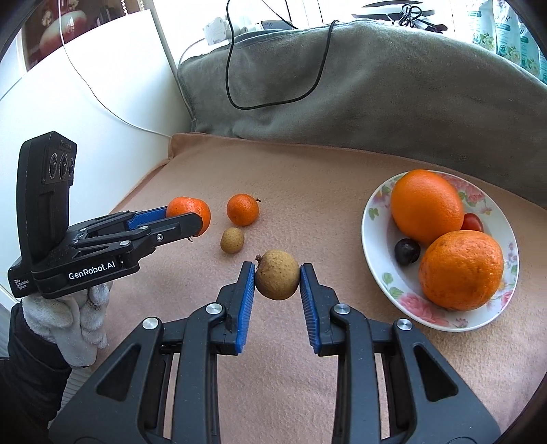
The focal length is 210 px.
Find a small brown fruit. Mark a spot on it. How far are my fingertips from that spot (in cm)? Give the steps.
Where the fingertips would meet: pixel (276, 273), depth ≈ 12.9 cm
Small brown fruit: pixel (278, 272), depth ≈ 10.9 cm
Ahead = object depth − fingertip depth = 10.9 − 12.9 = -2.0 cm
Right of the fingertips ≈ 0.1 cm
Down from the fingertips ≈ -0.7 cm
Straight-line distance = √(ahead² + right² + down²) = √((-2.0)² + 0.1² + (-0.7)²) = 2.1 cm
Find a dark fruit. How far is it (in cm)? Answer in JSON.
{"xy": [407, 248], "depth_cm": 15.2}
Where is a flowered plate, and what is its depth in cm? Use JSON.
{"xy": [397, 281], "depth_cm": 13.9}
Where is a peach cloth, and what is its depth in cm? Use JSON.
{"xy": [276, 390], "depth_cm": 11.6}
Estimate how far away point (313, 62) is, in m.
0.211
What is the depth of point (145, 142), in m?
0.373
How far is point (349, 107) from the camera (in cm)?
22.0
